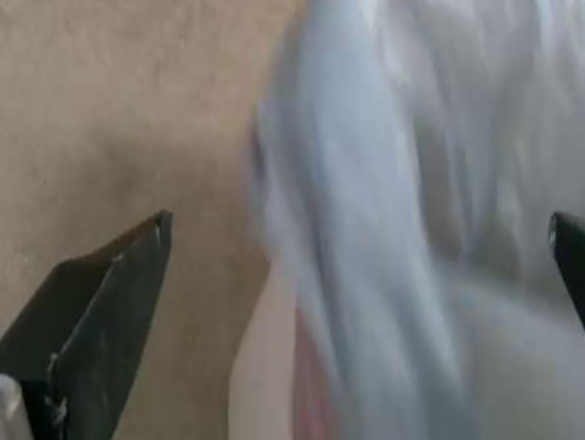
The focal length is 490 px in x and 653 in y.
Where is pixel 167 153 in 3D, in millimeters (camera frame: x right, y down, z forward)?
(-100, -40, 400)

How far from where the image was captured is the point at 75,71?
1.302ft

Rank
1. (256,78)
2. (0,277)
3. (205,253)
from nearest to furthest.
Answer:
(0,277) → (205,253) → (256,78)

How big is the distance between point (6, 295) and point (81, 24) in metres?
0.177

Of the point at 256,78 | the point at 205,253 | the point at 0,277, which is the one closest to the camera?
the point at 0,277

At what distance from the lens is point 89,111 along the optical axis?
0.390m

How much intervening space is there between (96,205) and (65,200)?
21 millimetres

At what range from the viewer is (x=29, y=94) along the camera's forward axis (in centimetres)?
37.9

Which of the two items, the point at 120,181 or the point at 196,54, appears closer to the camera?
the point at 120,181

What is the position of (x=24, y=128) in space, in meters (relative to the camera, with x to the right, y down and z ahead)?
(-0.197, -0.051, 0.370)

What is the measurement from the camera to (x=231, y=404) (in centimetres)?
34.9

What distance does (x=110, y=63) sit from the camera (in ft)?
1.338

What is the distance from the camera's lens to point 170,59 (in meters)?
0.426

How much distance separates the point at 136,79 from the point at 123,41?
29 mm

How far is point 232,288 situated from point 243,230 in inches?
1.54

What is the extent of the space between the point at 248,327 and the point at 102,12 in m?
0.236

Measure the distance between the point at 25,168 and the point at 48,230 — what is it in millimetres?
40

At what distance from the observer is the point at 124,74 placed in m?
0.409

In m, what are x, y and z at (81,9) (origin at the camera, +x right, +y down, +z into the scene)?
(-0.174, -0.131, 0.415)

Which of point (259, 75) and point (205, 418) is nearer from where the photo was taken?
point (205, 418)

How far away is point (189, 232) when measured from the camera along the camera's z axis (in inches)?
15.18

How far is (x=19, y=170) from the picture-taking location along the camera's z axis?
0.359 m
